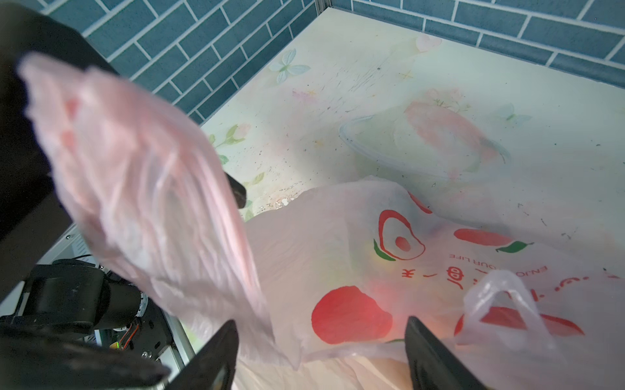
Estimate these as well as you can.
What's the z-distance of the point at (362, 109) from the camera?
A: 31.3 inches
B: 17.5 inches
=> B
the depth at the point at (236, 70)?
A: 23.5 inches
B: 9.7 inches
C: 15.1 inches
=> A
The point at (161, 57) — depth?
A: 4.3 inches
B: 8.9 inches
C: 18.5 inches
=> C
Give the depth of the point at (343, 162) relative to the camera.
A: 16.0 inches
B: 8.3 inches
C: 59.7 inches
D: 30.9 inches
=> A
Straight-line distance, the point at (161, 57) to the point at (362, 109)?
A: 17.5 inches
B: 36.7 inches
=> A
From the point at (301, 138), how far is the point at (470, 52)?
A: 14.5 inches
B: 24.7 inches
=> A
